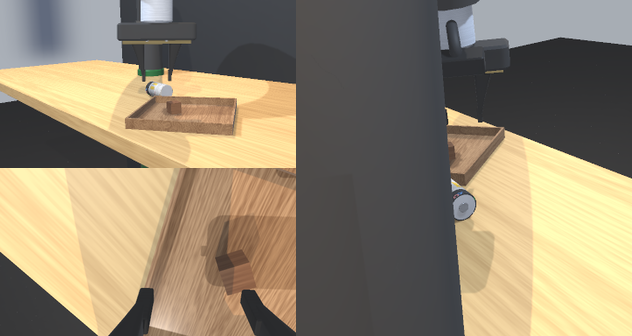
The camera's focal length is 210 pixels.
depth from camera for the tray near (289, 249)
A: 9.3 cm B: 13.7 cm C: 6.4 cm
B
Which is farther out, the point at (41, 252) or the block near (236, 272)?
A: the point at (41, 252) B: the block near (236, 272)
A
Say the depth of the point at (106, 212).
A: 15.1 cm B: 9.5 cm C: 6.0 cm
A
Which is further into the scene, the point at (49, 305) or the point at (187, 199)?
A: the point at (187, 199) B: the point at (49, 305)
B
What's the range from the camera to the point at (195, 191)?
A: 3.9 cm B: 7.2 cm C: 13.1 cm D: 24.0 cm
C
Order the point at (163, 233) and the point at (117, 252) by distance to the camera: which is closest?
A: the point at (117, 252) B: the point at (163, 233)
B
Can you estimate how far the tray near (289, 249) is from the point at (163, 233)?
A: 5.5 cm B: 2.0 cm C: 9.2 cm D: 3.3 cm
C
